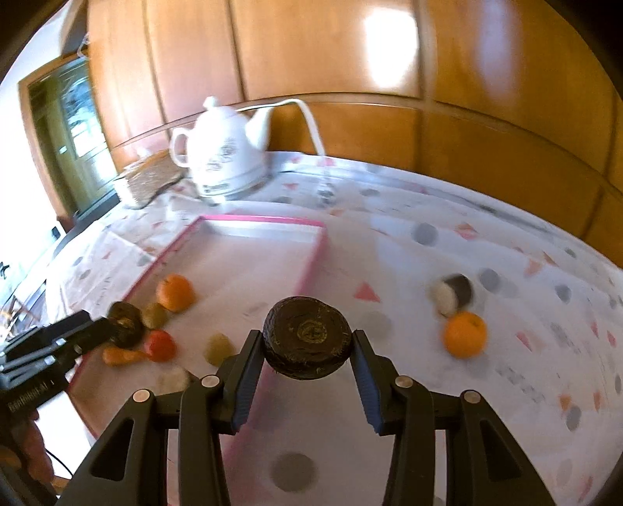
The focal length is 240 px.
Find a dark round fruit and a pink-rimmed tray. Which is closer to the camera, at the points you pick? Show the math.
Dark round fruit: pixel (308, 341), depth ≈ 10.4 cm
Pink-rimmed tray: pixel (241, 264), depth ≈ 26.6 cm
Compare the depths: 10.4 < 26.6
Answer: dark round fruit
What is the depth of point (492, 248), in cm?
22.5
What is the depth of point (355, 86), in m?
0.314
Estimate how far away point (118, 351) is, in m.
0.172
